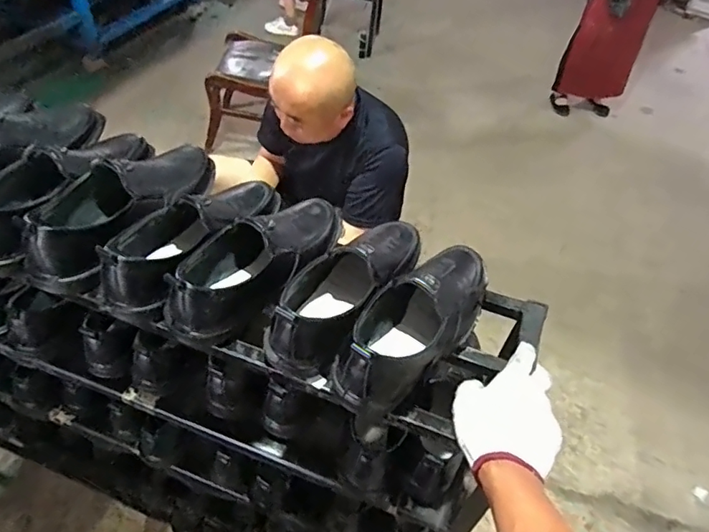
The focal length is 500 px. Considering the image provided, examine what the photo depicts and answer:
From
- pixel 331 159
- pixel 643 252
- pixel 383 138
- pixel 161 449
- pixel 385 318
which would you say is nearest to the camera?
pixel 385 318

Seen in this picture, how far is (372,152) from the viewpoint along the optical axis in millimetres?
1247

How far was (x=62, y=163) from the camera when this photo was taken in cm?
65.0

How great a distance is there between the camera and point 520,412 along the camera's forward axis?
0.525 meters

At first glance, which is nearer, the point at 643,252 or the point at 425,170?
the point at 643,252

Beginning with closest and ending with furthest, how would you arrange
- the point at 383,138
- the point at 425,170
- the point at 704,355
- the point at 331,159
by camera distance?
the point at 383,138, the point at 331,159, the point at 704,355, the point at 425,170

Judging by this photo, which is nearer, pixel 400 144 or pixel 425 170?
pixel 400 144

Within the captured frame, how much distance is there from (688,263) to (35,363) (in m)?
2.302

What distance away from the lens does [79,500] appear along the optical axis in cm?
133.1

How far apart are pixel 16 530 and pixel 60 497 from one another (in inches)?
4.74

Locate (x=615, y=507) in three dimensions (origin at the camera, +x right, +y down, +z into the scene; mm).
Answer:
(770, 714, 1486)

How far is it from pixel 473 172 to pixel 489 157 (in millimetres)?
217

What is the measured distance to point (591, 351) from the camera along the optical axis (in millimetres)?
1957

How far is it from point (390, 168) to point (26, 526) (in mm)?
1317

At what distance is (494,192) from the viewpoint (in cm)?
243.0

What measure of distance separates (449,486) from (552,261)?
1.674 m

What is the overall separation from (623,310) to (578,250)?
0.307 metres

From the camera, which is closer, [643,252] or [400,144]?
[400,144]

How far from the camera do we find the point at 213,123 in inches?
91.41

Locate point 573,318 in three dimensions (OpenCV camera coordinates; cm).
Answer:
(87.9, 21.1, 201.8)

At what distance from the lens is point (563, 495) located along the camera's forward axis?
1.501m

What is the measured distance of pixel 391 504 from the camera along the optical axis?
26.81 inches

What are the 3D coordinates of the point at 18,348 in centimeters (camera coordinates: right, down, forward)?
(-52.7, 12.8, 78.8)
